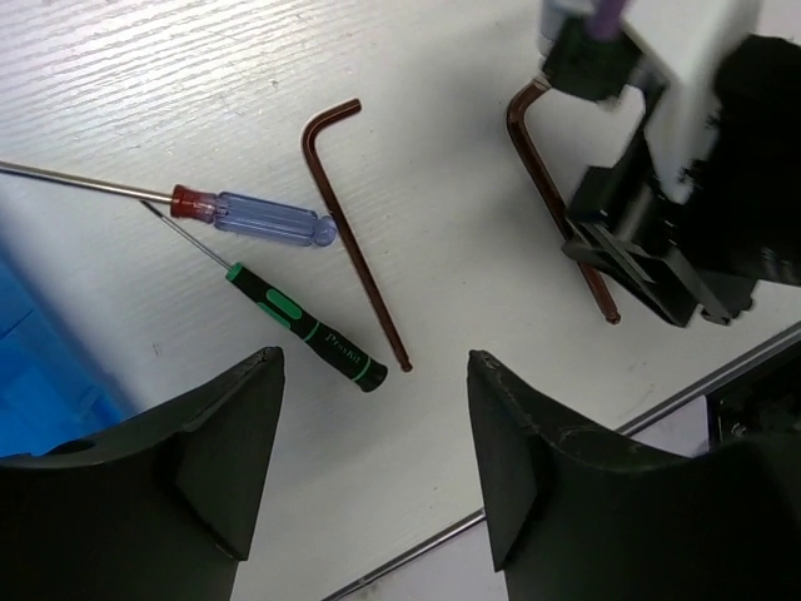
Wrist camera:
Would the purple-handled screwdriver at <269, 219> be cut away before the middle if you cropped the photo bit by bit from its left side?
Yes
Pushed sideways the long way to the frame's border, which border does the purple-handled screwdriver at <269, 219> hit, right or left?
Right
